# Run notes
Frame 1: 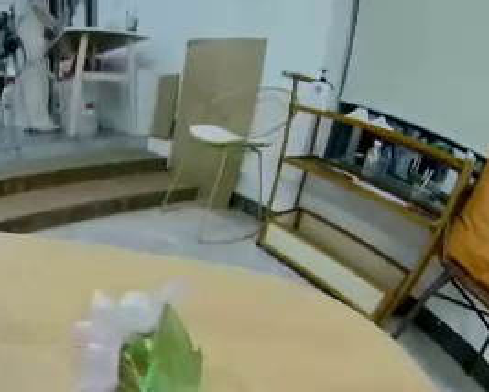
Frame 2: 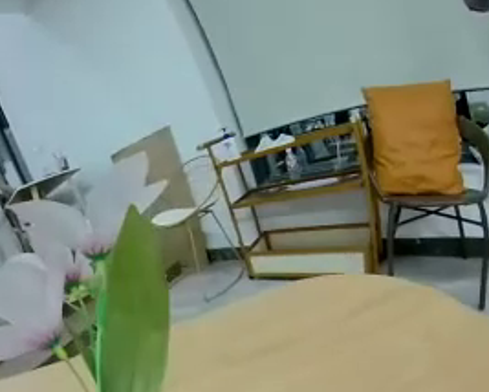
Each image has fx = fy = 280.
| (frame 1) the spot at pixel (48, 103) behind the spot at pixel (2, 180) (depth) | 0.98 metres |
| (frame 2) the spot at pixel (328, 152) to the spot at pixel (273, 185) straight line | 0.39 metres |
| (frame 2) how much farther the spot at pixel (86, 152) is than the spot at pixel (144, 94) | 0.34 metres |
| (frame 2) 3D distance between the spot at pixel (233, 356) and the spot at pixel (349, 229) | 1.35 metres |
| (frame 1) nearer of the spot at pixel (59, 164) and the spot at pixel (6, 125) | The spot at pixel (59, 164) |
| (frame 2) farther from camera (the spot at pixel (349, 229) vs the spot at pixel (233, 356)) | The spot at pixel (349, 229) |
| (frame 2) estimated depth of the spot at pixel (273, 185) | 1.77 metres |
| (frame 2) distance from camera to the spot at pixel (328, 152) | 1.82 metres |
